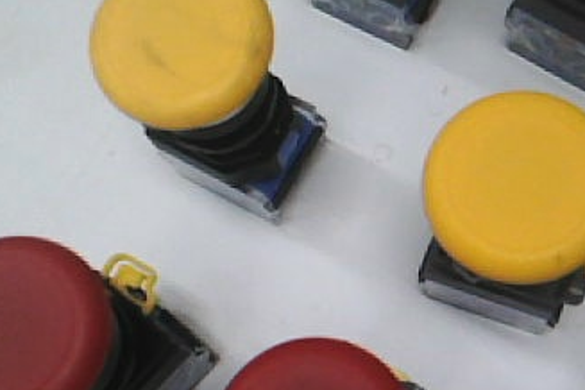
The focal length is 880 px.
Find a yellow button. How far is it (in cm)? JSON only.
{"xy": [181, 31], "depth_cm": 17.9}
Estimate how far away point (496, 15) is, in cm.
25.7
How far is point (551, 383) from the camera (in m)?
0.231
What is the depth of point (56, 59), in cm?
26.3
